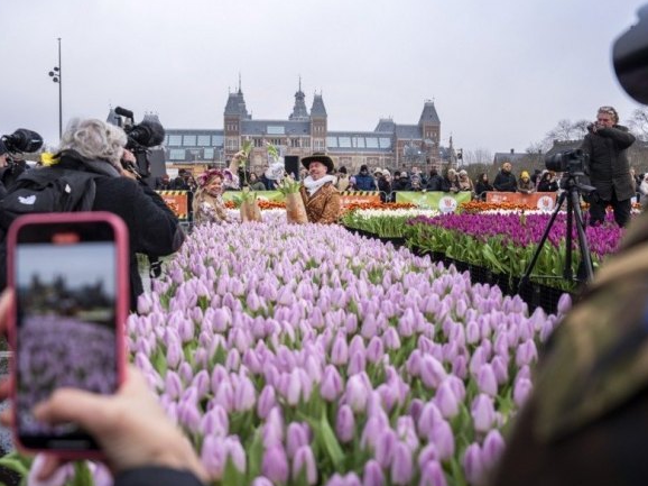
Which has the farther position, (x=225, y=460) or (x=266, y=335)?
(x=266, y=335)

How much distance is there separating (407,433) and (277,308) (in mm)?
1258

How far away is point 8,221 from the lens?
3.99m

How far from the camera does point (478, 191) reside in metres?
24.1

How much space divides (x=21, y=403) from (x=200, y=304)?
2.23m

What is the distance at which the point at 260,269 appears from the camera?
3.82m

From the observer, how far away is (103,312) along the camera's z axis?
86 cm

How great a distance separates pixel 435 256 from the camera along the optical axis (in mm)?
8331

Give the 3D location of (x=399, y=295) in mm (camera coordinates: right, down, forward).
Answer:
(297, 207, 2957)

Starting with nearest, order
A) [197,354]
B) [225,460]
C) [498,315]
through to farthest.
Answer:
[225,460], [197,354], [498,315]

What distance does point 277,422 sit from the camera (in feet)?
4.59

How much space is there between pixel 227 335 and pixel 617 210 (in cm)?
1004

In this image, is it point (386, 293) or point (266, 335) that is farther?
point (386, 293)

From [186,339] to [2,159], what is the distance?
463 cm

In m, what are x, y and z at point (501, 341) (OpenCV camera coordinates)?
(0.49, 0.27, 2.07)

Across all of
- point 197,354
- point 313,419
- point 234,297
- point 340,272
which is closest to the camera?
point 313,419

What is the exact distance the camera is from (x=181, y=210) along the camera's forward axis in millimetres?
19118

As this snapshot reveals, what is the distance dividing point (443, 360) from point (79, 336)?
1269mm

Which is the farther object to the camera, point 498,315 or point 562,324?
point 498,315

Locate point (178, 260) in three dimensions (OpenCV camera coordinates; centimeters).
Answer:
(-89, 11, 458)

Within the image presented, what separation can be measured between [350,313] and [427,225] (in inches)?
276

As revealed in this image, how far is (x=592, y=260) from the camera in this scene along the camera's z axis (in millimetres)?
5850

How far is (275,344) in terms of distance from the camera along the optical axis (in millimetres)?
2099
